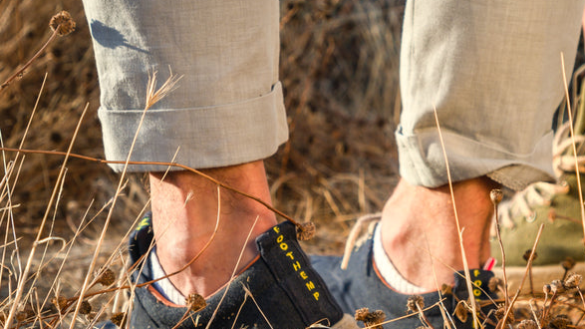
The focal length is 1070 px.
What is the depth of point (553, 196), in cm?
113.2
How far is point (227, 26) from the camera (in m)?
0.81
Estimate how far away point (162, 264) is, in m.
0.86
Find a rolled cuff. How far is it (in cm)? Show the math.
Location: (195, 135)
Edge pixels: (104, 145), (283, 126)
Apparent span = √((283 − 104)² + (145 − 126)²) = 180 px
Actual span ≈ 13.8 cm
Depth = focal length × actual span ÷ apparent span = 1070 × 13.8 ÷ 180 = 82.0 cm
